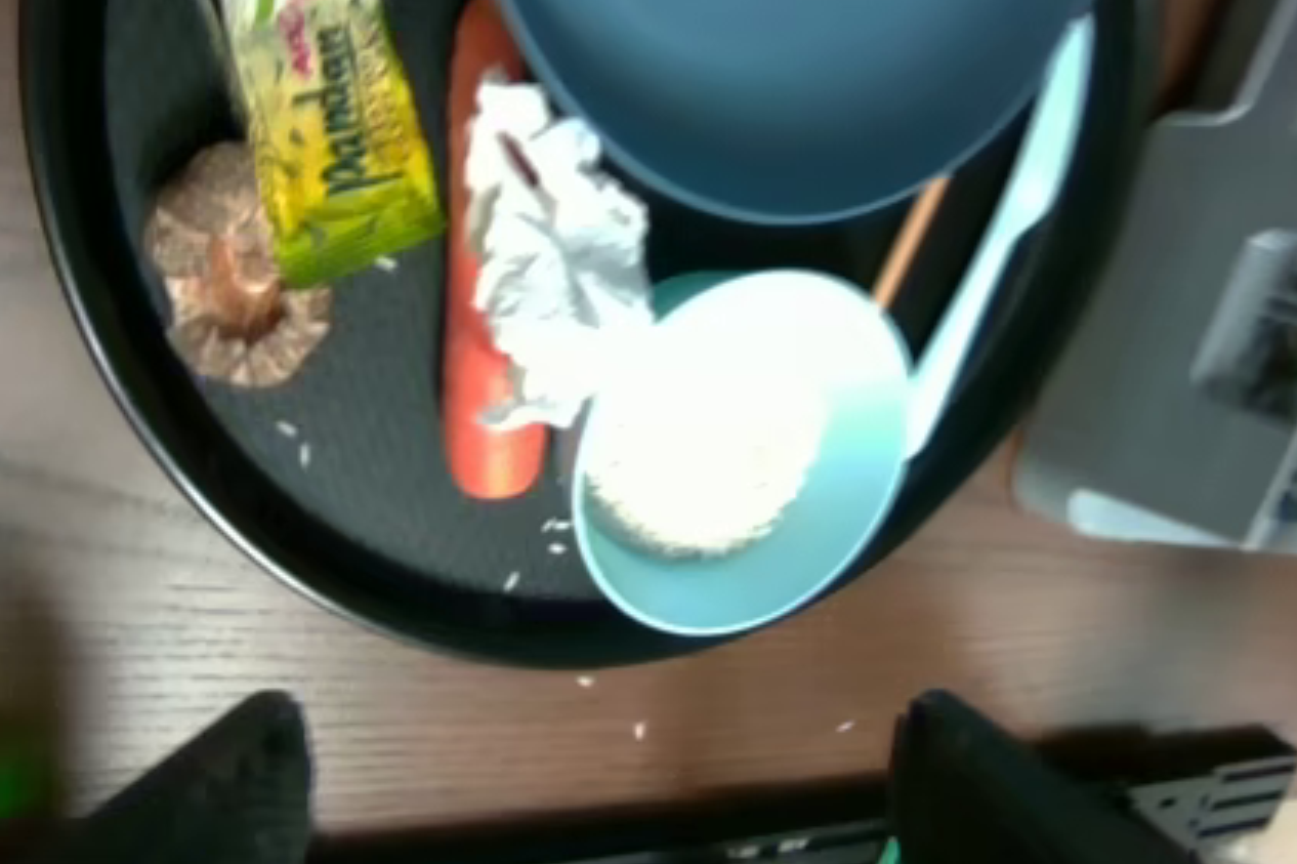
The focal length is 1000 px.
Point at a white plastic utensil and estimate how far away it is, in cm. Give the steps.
Location: (1034, 189)
Edges: (913, 452), (1094, 38)
Size in pixels = √((1094 - 913)² + (452 - 38)²) = 452 px
Real size ≈ 16.3 cm
Depth = focal length · real size / size in pixels = 1000 · 16.3 / 452 = 36.1 cm
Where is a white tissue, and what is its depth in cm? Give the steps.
Location: (554, 232)
Edges: (552, 115), (567, 425)
Size in pixels = √((567 - 552)² + (425 - 115)²) = 310 px
Real size ≈ 7.8 cm
Depth = focal length · real size / size in pixels = 1000 · 7.8 / 310 = 25.2 cm
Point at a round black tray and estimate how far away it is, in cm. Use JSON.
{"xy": [358, 524], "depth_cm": 30.7}
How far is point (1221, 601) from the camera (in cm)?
54.0
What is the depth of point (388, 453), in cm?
30.3
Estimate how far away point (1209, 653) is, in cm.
55.6
